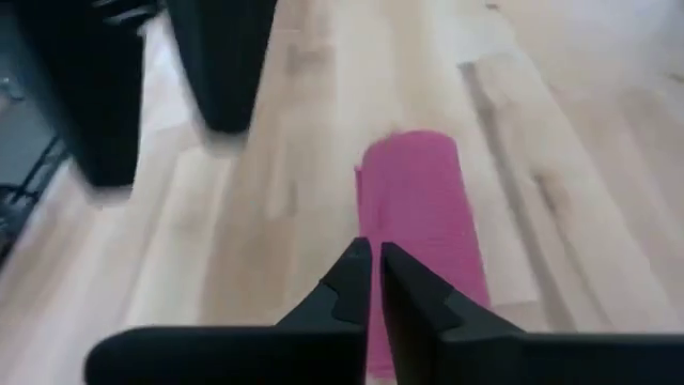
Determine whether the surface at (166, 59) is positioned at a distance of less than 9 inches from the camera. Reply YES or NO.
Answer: NO.
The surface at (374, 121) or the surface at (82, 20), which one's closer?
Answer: The surface at (82, 20).
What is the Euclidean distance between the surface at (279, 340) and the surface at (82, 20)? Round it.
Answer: 5 inches.
